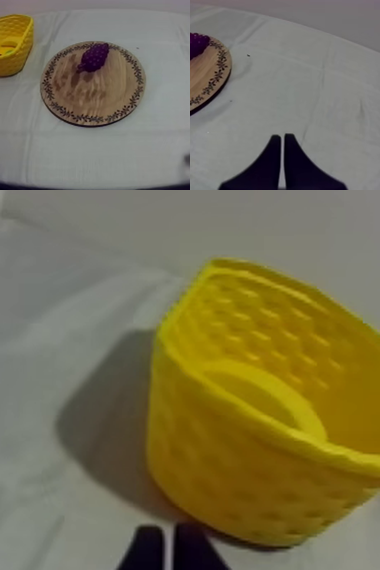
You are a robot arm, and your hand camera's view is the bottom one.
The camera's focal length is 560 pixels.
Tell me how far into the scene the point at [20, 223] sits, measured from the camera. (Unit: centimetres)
Seen from the camera, the point at [20, 223] lies at a depth of 69.5 centimetres.
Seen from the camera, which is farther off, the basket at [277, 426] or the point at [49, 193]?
Of the two, the basket at [277, 426] and the point at [49, 193], the farther is the point at [49, 193].
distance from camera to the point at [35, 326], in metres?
In camera coordinates, the point at [35, 326] has a depth of 0.500 metres.
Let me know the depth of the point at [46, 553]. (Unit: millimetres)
The point at [46, 553] sits 310 millimetres from the camera.
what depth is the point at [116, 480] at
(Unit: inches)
Along the camera's viewing axis, the point at [116, 480] is 14.7 inches out.
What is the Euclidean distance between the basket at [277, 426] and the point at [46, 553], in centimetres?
Taking depth into account, the basket at [277, 426] and the point at [46, 553] are 15.3 centimetres apart.
